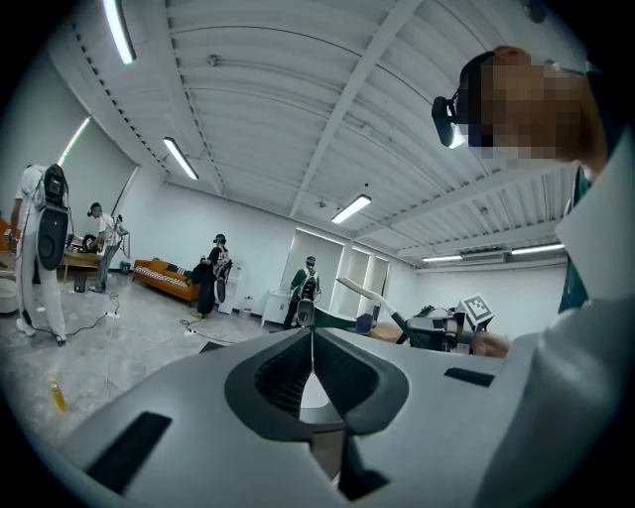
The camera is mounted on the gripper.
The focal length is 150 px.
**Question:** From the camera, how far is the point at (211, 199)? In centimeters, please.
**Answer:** 335.2 centimeters

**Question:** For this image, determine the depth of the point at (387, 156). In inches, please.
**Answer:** 60.5 inches

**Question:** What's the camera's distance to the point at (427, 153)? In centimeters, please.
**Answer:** 128.2 centimeters

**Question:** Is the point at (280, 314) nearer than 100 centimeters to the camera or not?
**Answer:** No

